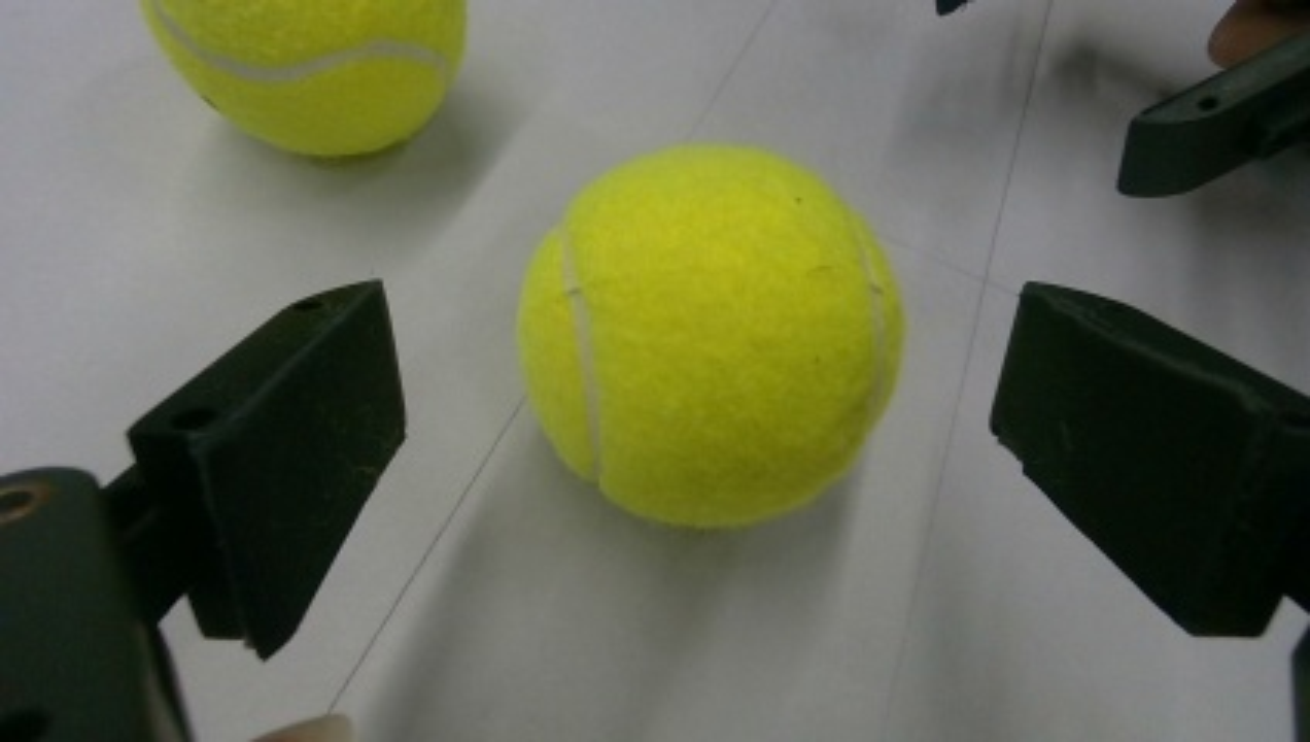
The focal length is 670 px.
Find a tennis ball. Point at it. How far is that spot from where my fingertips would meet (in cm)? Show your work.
Where the fingertips would meet: at (684, 342), depth ≈ 10.8 cm
Tennis ball: at (712, 319), depth ≈ 9.0 cm
Ahead = object depth - fingertip depth = 9.0 - 10.8 = -1.8 cm
Right of the fingertips ≈ 0.3 cm
Down from the fingertips ≈ -0.2 cm
Distance = √(ahead² + right² + down²) = √((-1.8)² + 0.3² + (-0.2)²) = 1.8 cm
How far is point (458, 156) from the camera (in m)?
0.179
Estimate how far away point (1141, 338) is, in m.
0.074
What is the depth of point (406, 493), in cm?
13.4
